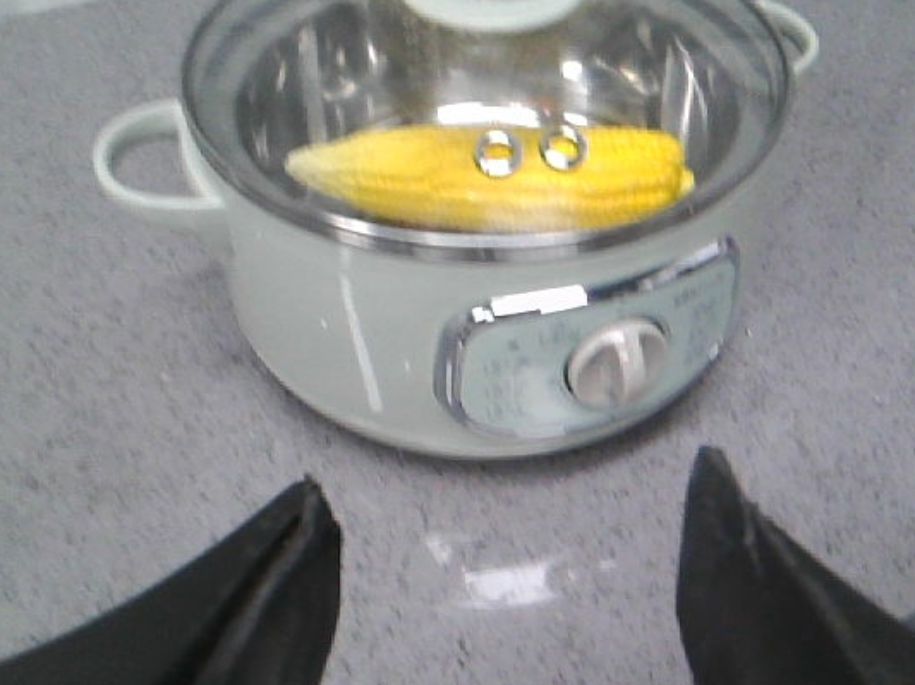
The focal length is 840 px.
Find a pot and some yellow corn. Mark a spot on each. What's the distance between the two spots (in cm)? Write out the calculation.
Pot: pixel (483, 342), depth ≈ 28.2 cm
Yellow corn: pixel (414, 174), depth ≈ 36.7 cm
Difference in the image plane ≈ 8.2 cm
Depth difference = 36.7 - 28.2 = 8.5 cm
Total distance = √(difference in the image plane² + depth difference²) = √(8.2² + 8.5²) = 11.8 cm
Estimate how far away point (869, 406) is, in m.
0.396
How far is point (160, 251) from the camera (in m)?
0.455
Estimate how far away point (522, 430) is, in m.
0.317
